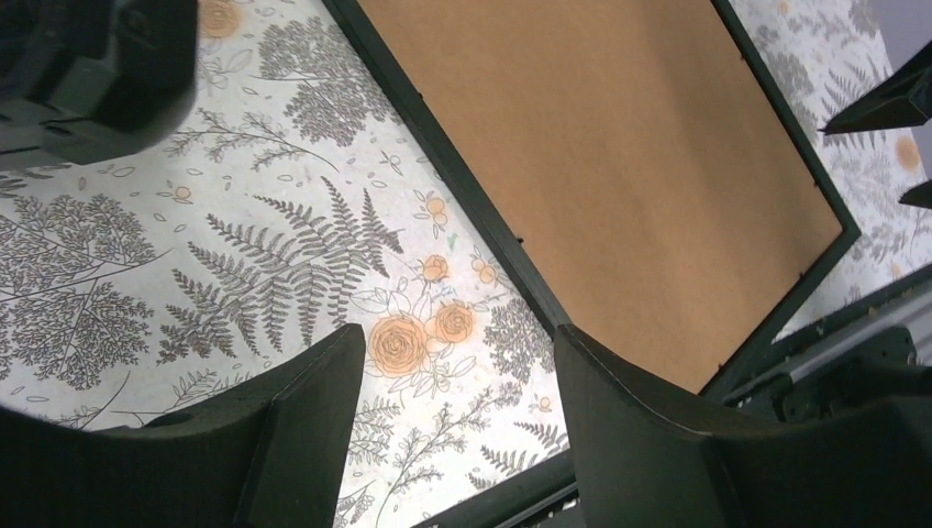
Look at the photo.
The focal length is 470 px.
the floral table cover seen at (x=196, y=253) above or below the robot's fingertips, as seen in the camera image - above
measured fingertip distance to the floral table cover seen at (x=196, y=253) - 20.5 centimetres
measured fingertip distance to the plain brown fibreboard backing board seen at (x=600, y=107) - 29.6 centimetres
